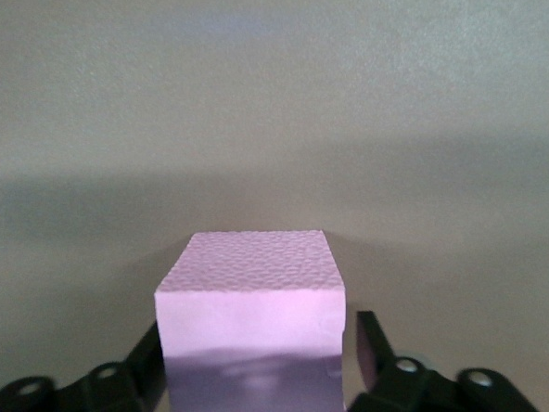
gap fingertips the paler pink block near (252, 324) ... 6 centimetres
